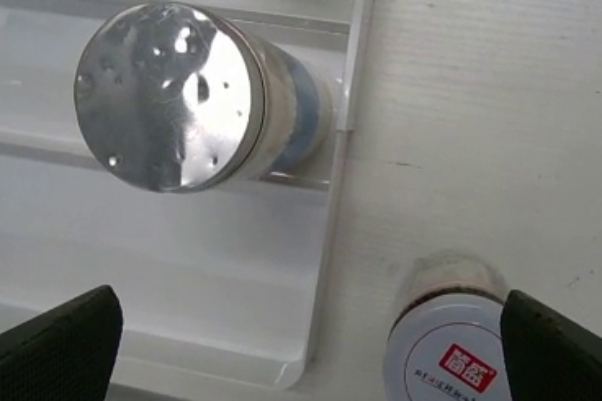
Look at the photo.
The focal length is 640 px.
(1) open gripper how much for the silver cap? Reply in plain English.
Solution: The real-world width of the silver cap is close to 2.2 inches.
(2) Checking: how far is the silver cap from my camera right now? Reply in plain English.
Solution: The range from the camera to the silver cap is 7.4 inches.
